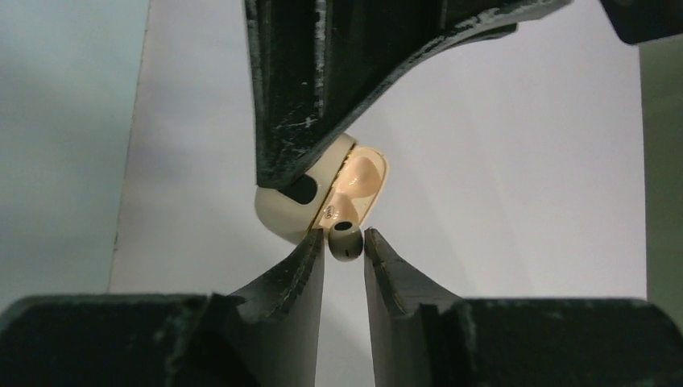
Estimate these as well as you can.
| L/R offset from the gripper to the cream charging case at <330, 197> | Left 6 millimetres. |
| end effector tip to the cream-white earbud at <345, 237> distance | 9 millimetres. |
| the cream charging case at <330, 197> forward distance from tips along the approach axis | 14 millimetres. |
